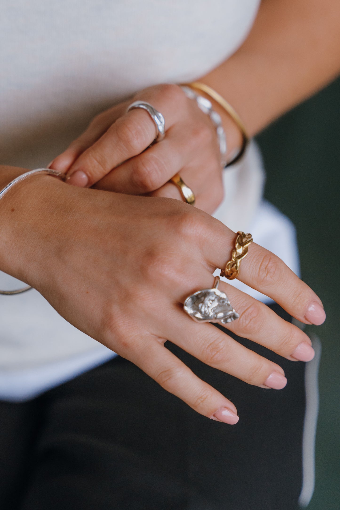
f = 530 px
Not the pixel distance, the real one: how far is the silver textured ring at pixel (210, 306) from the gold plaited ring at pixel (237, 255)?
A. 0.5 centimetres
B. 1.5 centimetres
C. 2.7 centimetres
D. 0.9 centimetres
C.
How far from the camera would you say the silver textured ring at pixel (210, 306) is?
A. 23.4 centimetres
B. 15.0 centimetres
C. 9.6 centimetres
A.
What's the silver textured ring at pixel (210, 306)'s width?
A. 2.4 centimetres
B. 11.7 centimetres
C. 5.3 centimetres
A.
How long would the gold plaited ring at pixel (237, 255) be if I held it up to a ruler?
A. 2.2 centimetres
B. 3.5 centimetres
A.
